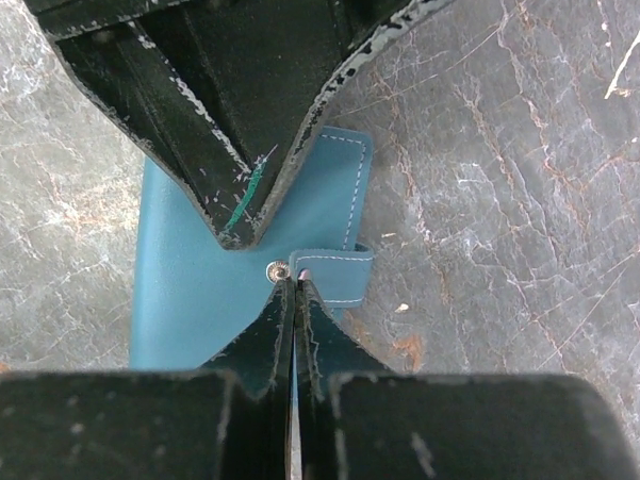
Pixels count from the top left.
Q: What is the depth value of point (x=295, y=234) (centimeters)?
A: 16.0 cm.
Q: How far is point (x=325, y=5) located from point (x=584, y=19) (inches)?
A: That's roughly 5.9 in.
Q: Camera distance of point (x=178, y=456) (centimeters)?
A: Close to 2.9 cm.
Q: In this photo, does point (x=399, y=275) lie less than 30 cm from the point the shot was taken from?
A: yes
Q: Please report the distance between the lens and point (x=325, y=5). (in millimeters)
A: Around 85 mm.
